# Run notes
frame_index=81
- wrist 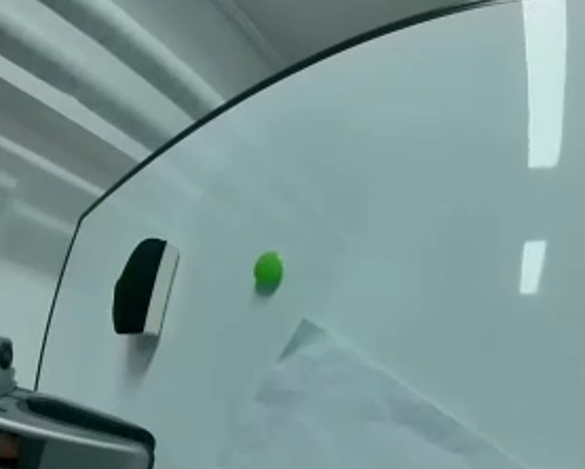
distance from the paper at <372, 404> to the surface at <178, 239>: 322 millimeters
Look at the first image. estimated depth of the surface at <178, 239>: 409 millimeters
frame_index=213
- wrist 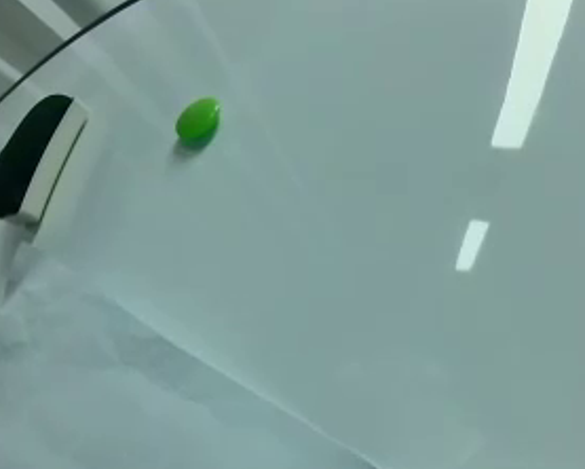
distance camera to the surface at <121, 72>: 299 millimeters
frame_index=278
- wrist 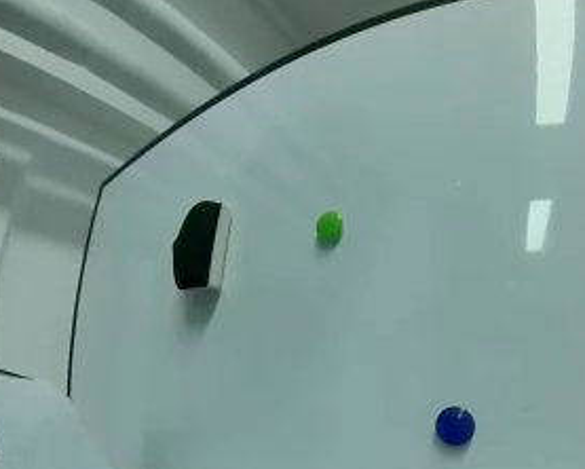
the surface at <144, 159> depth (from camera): 720 millimeters
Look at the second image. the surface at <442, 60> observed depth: 158 millimeters
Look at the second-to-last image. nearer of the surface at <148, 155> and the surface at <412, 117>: The surface at <412, 117>
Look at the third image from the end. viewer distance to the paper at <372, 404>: 168 millimeters
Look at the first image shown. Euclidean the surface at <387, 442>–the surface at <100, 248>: 643 millimeters
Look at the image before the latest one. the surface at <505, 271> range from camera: 100 millimeters
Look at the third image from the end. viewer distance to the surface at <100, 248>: 614 millimeters
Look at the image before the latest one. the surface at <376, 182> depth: 136 millimeters
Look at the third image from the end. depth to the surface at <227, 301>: 295 millimeters
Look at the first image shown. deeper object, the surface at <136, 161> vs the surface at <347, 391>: The surface at <136, 161>
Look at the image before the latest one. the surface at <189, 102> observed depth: 219 millimeters
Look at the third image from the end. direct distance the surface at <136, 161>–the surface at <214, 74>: 734 millimeters
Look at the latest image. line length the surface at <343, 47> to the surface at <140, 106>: 863 millimeters
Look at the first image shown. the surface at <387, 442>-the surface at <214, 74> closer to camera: The surface at <387, 442>
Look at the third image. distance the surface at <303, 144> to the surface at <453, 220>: 214 millimeters
